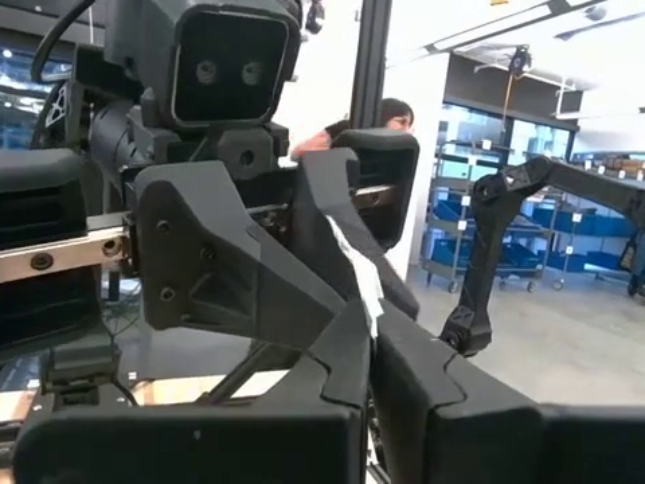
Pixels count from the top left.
**How much more depth does the point at (602, 289) have than the point at (442, 379) in metres?**
5.06 m

**The point at (367, 89) vs the point at (8, 139): is the first one nearer the camera?**
yes

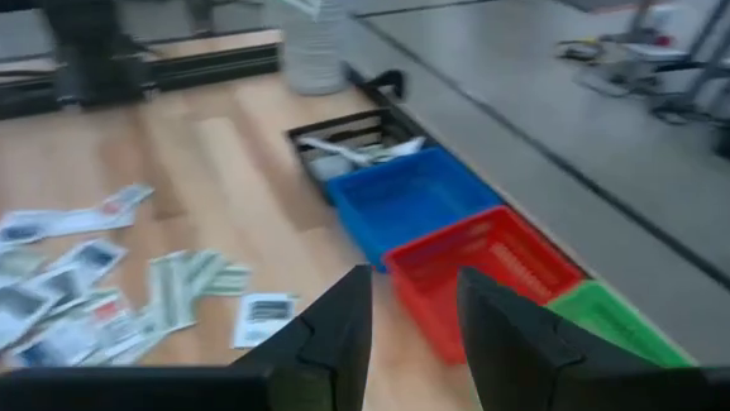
**How much more depth does the point at (558, 12) have than the point at (681, 128) in metres?**
1.43 m

**The point at (711, 46) vs the point at (151, 301): is the first one nearer the camera?**
no

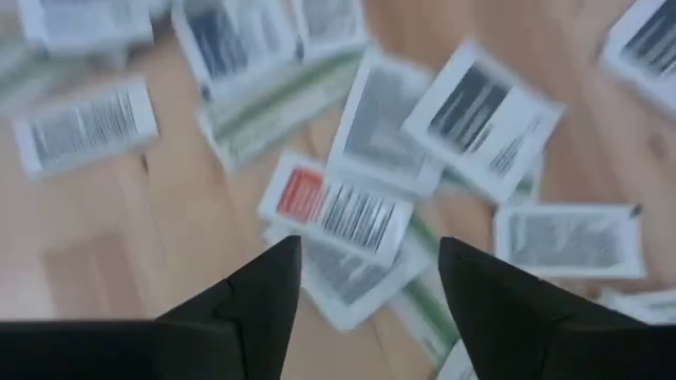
**How much more depth does the point at (119, 177) have than the point at (280, 269) in metres?**
0.07 m

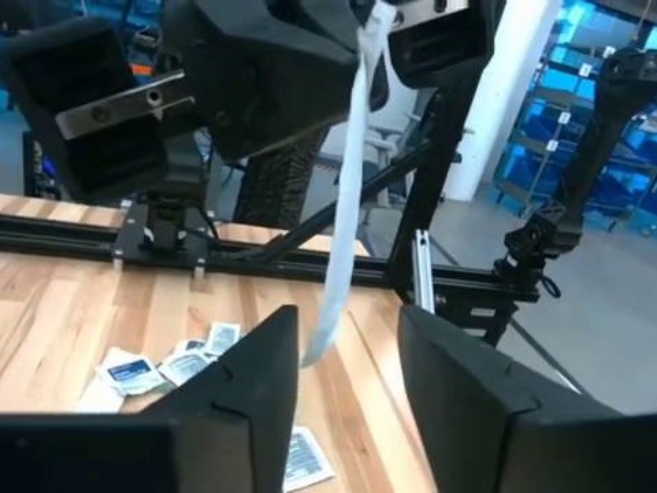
**How much more depth does the point at (609, 248) have than the point at (630, 406) in metres?**
2.36 m

